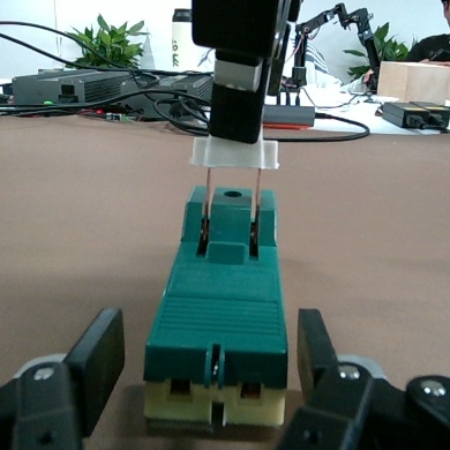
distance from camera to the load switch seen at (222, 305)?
15.2 cm
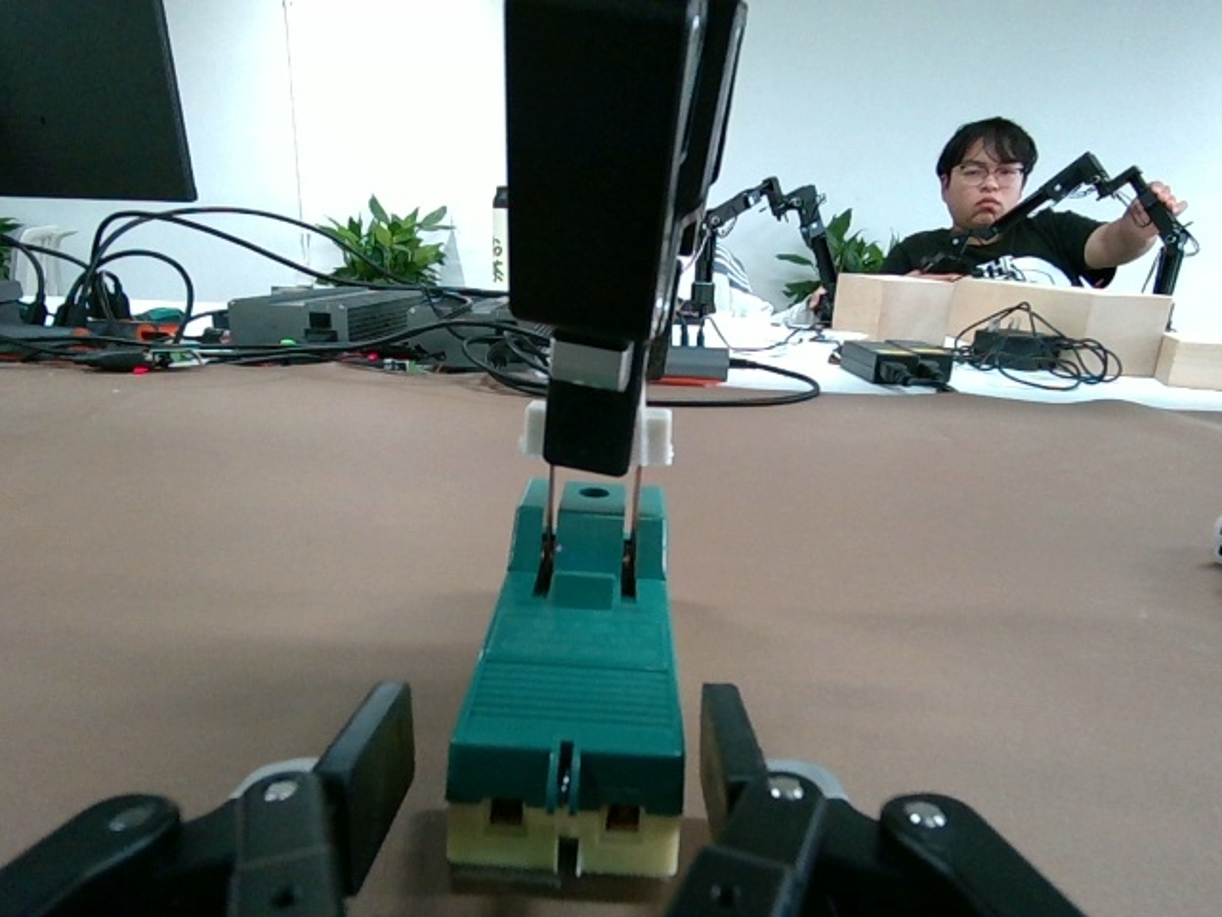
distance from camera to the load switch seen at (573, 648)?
16.3 cm
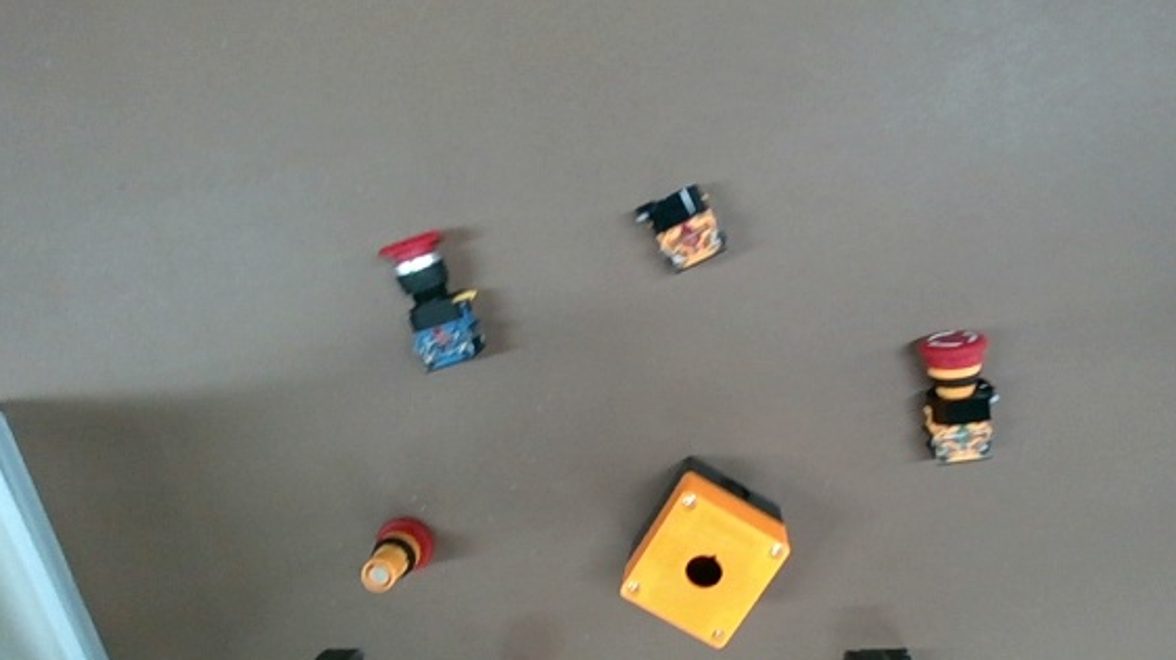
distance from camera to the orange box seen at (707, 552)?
46.6 cm
